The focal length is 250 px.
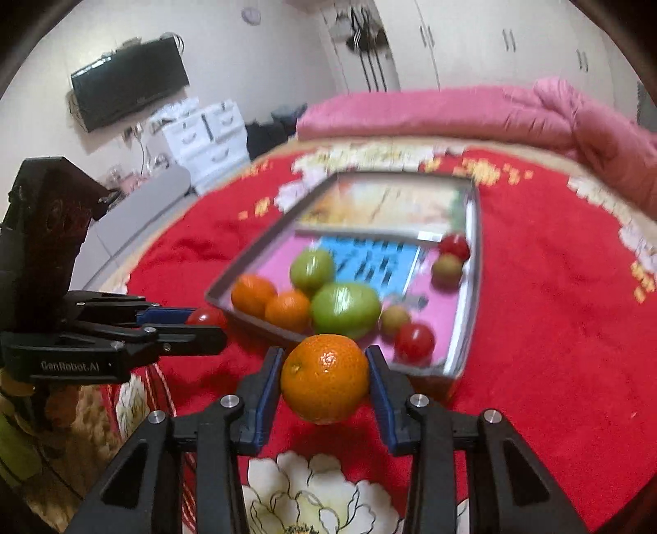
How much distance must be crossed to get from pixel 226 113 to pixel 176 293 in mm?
1508

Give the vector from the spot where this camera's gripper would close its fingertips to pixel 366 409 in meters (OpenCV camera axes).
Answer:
(0.026, 0.044, 0.021)

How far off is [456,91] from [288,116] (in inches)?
61.53

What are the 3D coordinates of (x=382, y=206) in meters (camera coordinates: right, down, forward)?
(0.072, -0.104, 0.307)

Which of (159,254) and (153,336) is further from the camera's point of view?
(159,254)

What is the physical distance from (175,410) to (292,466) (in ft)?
0.39

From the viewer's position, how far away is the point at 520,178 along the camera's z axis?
280 millimetres

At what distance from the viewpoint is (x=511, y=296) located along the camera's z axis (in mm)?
170

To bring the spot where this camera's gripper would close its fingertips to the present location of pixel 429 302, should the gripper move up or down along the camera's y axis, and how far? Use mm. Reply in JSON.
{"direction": "up", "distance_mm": 25}

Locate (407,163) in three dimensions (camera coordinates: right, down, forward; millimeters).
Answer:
(150, -227, 404)

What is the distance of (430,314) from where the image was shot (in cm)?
18.6

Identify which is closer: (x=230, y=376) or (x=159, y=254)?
(x=230, y=376)

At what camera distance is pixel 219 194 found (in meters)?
0.53

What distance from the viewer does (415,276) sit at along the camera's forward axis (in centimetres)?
21.9

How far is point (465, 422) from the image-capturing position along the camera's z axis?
0.209ft

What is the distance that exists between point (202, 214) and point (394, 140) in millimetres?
528

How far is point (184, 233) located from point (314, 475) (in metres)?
0.45

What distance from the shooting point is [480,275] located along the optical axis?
0.529 feet

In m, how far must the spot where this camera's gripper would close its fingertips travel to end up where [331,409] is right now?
0.04

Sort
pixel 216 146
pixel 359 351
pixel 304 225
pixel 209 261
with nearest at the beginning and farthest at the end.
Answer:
pixel 359 351 < pixel 304 225 < pixel 209 261 < pixel 216 146

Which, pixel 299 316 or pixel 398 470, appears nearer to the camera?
pixel 398 470

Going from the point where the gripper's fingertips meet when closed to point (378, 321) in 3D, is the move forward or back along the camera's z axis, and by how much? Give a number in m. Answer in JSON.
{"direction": "forward", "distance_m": 0.047}

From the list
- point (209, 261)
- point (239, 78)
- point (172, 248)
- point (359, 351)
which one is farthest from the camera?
point (239, 78)

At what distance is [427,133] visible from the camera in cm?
56.5

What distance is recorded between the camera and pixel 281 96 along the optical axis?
6.516 ft

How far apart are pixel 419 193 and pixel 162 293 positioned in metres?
0.39

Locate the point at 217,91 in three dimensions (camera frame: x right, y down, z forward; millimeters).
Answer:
(-866, -1574, 1426)
